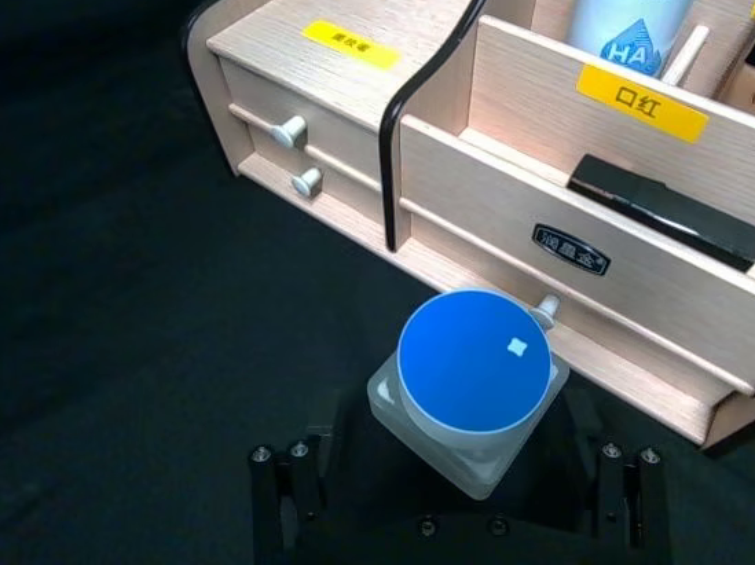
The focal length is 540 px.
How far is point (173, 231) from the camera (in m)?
0.285
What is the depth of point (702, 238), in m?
0.210
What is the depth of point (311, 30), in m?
0.256
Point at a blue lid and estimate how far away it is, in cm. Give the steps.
Location: (473, 351)
Opposite edges: (398, 361), (550, 361)
Span in pixels = 550 - 398 = 152 px
True span: about 5.2 cm
Depth = focal length * true span / span in pixels = 540 * 5.2 / 152 = 18.5 cm
